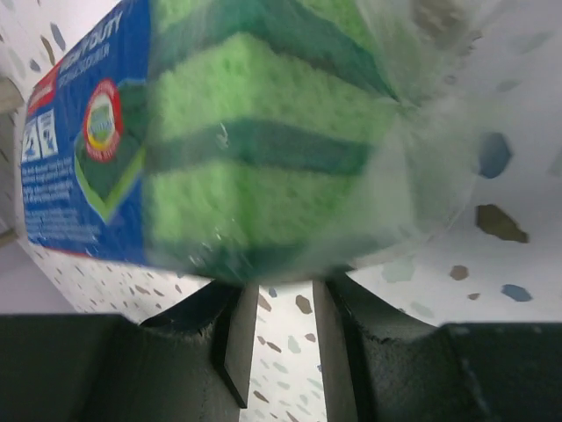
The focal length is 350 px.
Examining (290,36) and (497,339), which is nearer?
(497,339)

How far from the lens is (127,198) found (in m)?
0.076

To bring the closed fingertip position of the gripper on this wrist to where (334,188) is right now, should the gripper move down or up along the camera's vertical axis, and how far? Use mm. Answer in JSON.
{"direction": "up", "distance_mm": 24}

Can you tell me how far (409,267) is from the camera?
0.153 metres

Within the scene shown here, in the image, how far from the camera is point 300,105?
6.6cm

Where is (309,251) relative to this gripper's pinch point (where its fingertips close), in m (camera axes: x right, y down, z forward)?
(0.006, -0.011, -0.078)

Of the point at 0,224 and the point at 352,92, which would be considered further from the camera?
the point at 0,224

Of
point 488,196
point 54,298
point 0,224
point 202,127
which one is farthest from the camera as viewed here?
point 54,298

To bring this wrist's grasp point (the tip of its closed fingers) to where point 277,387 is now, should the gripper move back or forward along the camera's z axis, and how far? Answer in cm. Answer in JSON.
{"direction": "forward", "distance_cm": 15.9}

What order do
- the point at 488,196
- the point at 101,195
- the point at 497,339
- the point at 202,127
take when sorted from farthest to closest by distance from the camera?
the point at 488,196 → the point at 101,195 → the point at 202,127 → the point at 497,339

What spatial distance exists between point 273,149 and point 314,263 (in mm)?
27

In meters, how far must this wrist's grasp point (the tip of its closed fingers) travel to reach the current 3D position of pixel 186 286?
0.184

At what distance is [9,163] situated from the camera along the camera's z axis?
0.418m

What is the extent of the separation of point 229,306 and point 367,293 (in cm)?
3.8

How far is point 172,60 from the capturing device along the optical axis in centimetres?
6.6

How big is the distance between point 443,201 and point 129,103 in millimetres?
103

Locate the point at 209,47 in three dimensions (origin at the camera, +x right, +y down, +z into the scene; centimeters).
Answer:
(-1.4, -3.0, 6.1)

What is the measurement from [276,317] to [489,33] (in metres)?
0.204

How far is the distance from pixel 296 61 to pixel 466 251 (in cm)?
10.5

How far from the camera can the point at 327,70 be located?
0.069 metres

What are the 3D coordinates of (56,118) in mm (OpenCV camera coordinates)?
(-66, -28, 97)

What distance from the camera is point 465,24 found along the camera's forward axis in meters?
0.096

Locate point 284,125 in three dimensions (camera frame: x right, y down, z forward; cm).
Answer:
(-0.1, -1.7, 6.4)

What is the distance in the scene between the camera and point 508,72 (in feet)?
0.316

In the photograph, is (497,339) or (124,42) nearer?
(497,339)

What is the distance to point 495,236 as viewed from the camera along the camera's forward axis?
123 millimetres

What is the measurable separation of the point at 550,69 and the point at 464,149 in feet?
0.100
